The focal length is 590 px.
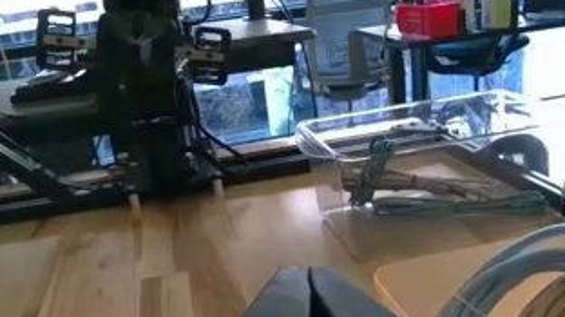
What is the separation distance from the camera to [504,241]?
0.540 metres

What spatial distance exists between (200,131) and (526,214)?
1.358 feet

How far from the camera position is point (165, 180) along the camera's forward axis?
2.474 feet

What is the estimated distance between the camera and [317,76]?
11.619 feet

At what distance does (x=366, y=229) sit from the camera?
594 mm

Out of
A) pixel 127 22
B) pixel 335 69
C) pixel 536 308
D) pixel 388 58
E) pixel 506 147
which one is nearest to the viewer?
pixel 536 308

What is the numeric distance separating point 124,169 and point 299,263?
387 mm

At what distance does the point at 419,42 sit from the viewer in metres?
2.543

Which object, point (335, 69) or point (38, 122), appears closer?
point (38, 122)

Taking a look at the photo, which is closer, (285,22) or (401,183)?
(401,183)

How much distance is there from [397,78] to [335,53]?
691 millimetres

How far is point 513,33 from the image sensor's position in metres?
2.643

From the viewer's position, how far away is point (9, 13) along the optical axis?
3403 millimetres

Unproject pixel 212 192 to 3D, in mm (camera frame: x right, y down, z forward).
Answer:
(-91, 45, 757)

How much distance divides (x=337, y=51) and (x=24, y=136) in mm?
2646

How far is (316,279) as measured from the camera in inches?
3.80

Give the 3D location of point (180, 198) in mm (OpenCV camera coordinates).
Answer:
(-131, 52, 746)

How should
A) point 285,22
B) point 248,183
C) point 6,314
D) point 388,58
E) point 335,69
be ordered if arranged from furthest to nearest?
1. point 335,69
2. point 388,58
3. point 285,22
4. point 248,183
5. point 6,314

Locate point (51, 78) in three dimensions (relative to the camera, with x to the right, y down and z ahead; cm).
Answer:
(-50.6, -17.4, 127.1)

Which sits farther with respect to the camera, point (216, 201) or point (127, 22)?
point (216, 201)

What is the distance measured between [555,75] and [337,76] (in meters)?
1.795

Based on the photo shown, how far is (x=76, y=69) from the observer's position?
1.894 feet

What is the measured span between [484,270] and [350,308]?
310 millimetres
